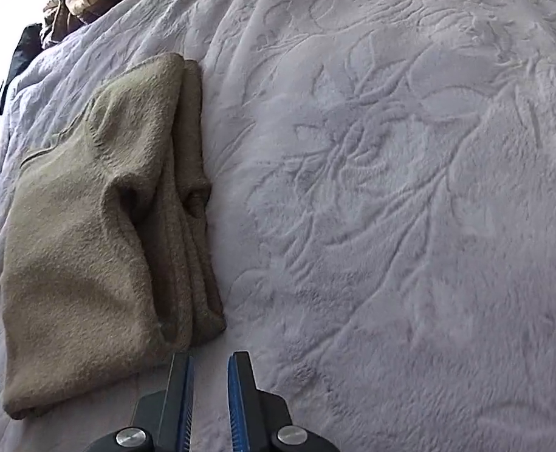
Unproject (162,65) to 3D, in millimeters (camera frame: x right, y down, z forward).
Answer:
(-86, -131, 270)

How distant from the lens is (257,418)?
0.079 meters

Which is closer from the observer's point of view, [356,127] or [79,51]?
[356,127]

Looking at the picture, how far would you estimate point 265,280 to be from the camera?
162mm

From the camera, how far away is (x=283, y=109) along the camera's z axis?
0.205m

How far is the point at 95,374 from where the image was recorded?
166 mm

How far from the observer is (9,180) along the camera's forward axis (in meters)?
0.455

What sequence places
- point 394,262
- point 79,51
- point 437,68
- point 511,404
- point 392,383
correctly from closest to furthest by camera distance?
point 511,404, point 392,383, point 394,262, point 437,68, point 79,51

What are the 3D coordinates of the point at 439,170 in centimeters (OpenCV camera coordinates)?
(5.9, -2.1, 12.7)

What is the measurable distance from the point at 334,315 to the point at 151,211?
4.76 inches

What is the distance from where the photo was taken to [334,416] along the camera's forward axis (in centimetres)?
10.9

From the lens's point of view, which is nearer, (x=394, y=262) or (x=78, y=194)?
(x=394, y=262)

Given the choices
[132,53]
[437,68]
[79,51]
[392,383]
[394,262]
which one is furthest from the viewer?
[79,51]

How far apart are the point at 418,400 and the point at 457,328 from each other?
0.077ft

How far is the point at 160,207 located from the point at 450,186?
147mm

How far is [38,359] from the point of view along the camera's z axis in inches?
8.02

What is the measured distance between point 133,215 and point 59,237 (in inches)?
2.80

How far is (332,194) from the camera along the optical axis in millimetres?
159

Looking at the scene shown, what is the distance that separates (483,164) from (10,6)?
2.038 m

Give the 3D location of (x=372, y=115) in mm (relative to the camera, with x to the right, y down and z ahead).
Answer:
(43, -50, 161)

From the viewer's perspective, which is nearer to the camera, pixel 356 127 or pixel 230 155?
pixel 356 127

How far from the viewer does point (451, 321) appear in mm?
101

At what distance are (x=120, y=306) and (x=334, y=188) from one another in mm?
118
